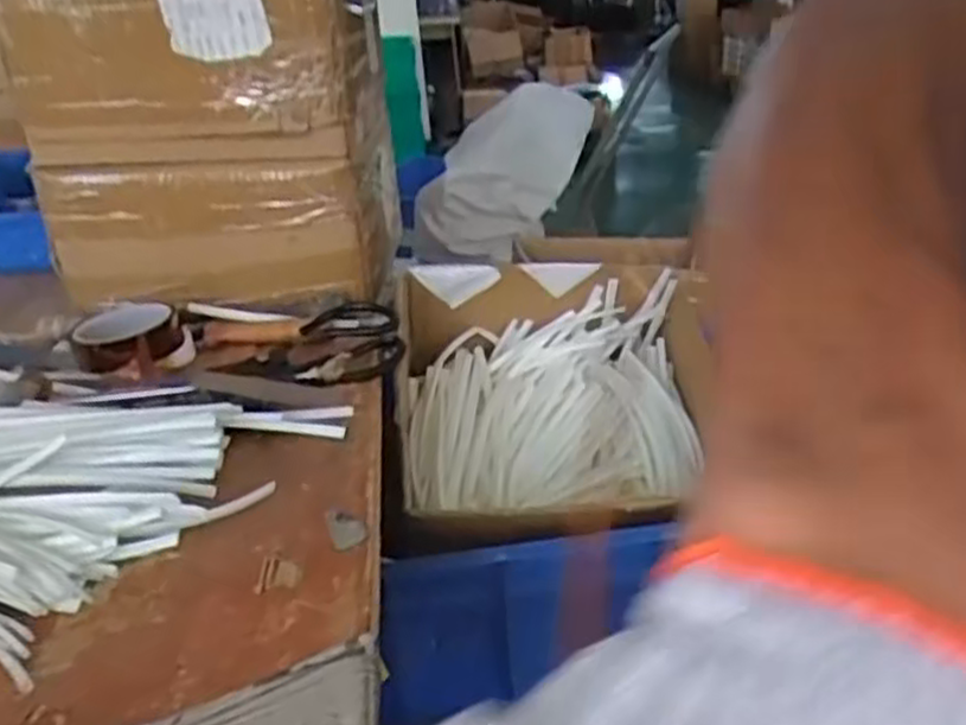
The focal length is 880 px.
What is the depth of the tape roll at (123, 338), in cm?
86.2
